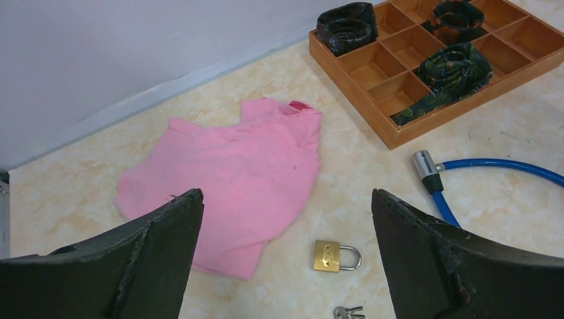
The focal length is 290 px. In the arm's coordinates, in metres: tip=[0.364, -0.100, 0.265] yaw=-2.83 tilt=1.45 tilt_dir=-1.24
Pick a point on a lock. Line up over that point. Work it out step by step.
Lock: at (328, 248)
Going straight down, the gripper lands at: (313, 284)
Gap right in the picture ≈ 0.021 m
Gap up in the picture ≈ 0.039 m
Picture right, in the arm's axes = (cos(yaw), sin(yaw)) = (cos(-2.83), sin(-2.83)) = (-0.952, -0.307)
Picture up, in the arm's axes = (-sin(yaw), cos(yaw)) = (0.307, -0.952)
Move = gap right × picture right + gap up × picture up = 0.021 × (-0.952, -0.307) + 0.039 × (0.307, -0.952) = (-0.008, -0.044) m
Target = tip + move = (0.364, -0.100) + (-0.008, -0.044) = (0.356, -0.144) m
Distance to move = √((-0.008)² + (-0.044)²) = 0.045 m
Lined up already (within 0.02 m)? 0.045 ≥ 0.02, so no
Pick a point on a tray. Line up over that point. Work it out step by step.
Tray: at (374, 88)
Going straight down, the gripper lands at: (313, 284)
Gap right in the picture ≈ 0.112 m
Gap up in the picture ≈ 0.272 m
Picture right, in the arm's axes = (cos(yaw), sin(yaw)) = (cos(-2.83), sin(-2.83)) = (-0.952, -0.307)
Picture up, in the arm's axes = (-sin(yaw), cos(yaw)) = (0.307, -0.952)
Move = gap right × picture right + gap up × picture up = 0.112 × (-0.952, -0.307) + 0.272 × (0.307, -0.952) = (-0.023, -0.293) m
Target = tip + move = (0.364, -0.100) + (-0.023, -0.293) = (0.341, -0.393) m
Distance to move = √((-0.023)² + (-0.293)²) = 0.294 m
Lined up already (within 0.02 m)? 0.294 ≥ 0.02, so no
